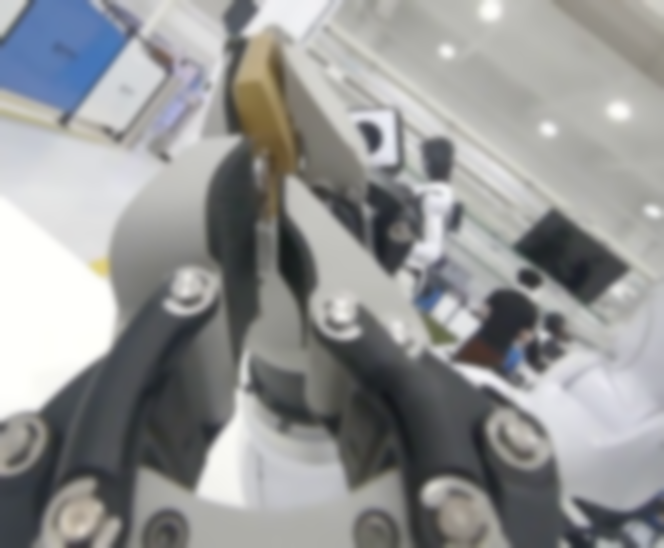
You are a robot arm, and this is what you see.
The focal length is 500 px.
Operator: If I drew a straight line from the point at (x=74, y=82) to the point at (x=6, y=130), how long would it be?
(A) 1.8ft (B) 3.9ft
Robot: B
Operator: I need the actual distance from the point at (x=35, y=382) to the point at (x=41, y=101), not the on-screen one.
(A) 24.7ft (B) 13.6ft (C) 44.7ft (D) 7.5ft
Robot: B
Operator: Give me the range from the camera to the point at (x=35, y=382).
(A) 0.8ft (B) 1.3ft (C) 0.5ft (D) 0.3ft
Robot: B
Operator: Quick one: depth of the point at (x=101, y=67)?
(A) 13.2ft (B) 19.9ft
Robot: A
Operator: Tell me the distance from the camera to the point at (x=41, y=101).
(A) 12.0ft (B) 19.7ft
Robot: A
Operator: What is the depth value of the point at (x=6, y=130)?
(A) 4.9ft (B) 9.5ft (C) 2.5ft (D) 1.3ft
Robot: B
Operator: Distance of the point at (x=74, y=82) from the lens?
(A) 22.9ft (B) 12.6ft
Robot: B
